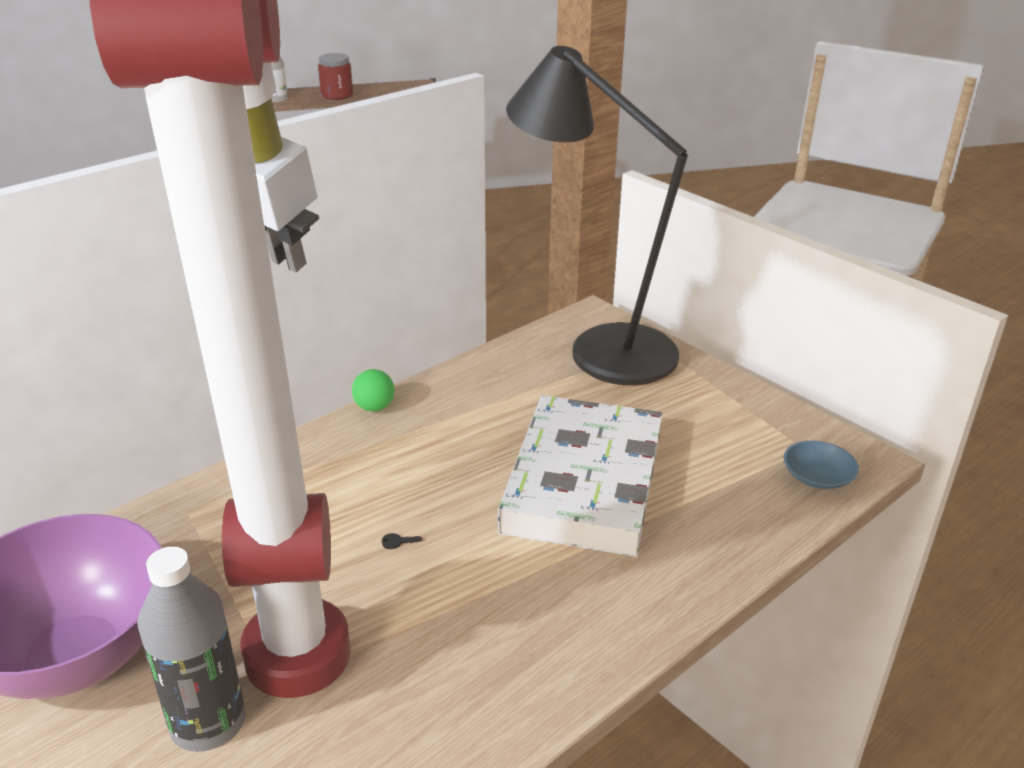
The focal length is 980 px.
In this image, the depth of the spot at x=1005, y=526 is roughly two thousand two hundred ninety-five millimetres.
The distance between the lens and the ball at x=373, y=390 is one thousand two hundred fifteen millimetres.
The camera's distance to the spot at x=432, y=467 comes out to one thousand one hundred fifty-five millimetres.
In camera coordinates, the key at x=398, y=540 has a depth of one thousand forty-six millimetres.
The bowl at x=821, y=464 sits one thousand one hundred sixty-one millimetres from the camera.
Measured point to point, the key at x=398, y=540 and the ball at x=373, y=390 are two hundred thirty-seven millimetres apart.
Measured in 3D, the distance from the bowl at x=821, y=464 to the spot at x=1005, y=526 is one thousand four hundred millimetres.
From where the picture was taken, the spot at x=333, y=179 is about one thousand four hundred twenty-eight millimetres away.
